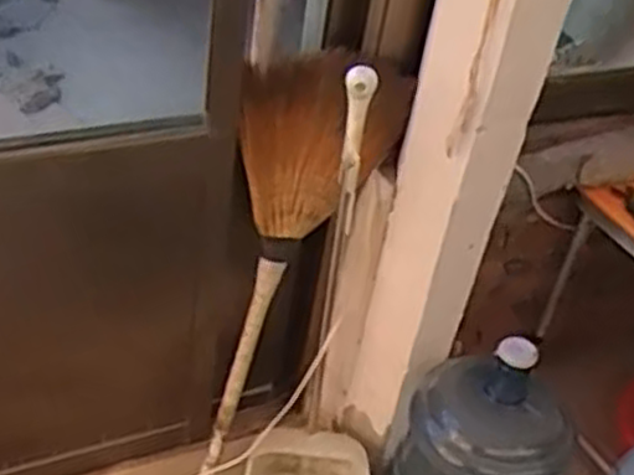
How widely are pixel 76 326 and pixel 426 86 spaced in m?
0.721

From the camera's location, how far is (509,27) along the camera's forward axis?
3.644ft

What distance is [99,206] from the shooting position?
136.0cm

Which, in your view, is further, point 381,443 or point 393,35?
point 381,443

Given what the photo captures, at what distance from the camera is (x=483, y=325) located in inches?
69.53

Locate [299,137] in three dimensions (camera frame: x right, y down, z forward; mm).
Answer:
(-25, -144, 1306)

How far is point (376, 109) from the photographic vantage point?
1.299 meters

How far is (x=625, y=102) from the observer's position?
1.542 metres

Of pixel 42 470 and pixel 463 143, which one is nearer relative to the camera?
pixel 463 143

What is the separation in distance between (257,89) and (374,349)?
508 millimetres

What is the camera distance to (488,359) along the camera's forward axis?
4.458 feet

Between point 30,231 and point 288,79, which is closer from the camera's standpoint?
point 288,79

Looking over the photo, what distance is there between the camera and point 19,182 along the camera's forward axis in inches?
50.80

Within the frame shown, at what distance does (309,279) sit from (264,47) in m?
0.423

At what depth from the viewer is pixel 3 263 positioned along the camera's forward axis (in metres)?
1.422

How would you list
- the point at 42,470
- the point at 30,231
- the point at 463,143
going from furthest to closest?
the point at 42,470 → the point at 30,231 → the point at 463,143

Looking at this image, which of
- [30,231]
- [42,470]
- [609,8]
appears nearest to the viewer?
[30,231]

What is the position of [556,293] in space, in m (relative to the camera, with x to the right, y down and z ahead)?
(0.448, 0.105, 1.722)

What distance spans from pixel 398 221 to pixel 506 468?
39.1 centimetres

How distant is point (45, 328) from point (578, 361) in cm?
105.5

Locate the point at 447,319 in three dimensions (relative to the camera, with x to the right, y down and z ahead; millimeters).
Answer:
(206, 130, 1444)

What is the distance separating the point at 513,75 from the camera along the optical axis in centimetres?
115.9

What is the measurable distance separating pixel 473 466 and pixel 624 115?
25.71 inches
